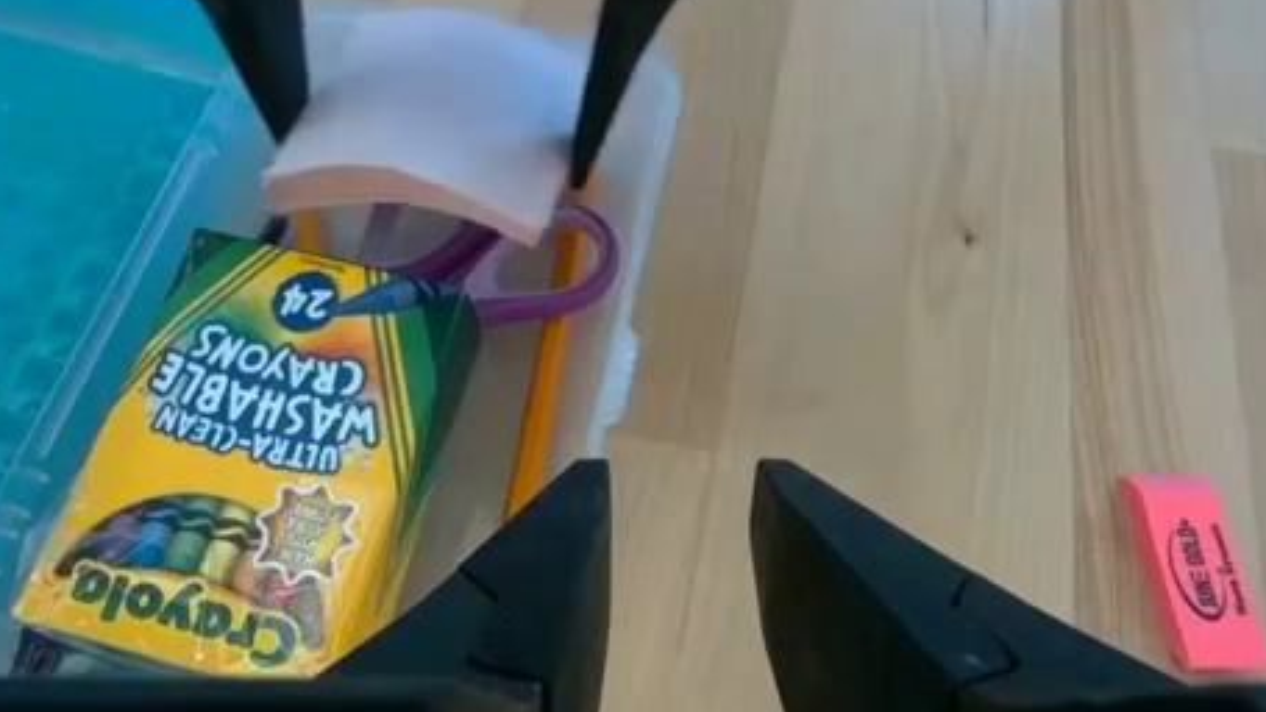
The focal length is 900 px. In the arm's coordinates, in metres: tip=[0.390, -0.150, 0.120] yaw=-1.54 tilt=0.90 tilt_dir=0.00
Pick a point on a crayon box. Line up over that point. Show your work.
Crayon box: at (257, 451)
Spot straight below the gripper: (623, 706)
Gap right in the picture ≈ -0.082 m
Gap up in the picture ≈ 0.045 m
Picture right, in the arm's axes = (cos(yaw), sin(yaw)) = (cos(-1.54), sin(-1.54)) = (0.031, -1.000)
Picture up, in the arm's axes = (-sin(yaw), cos(yaw)) = (1.000, 0.031)
Move = gap right × picture right + gap up × picture up = -0.082 × (0.031, -1.000) + 0.045 × (1.000, 0.031) = (0.042, 0.083) m
Target = tip + move = (0.390, -0.150) + (0.042, 0.083) = (0.432, -0.067) m
Distance to move = √(0.042² + 0.083²) = 0.093 m
Lined up to begin with (within 0.02 m)? 0.093 ≥ 0.02, so no
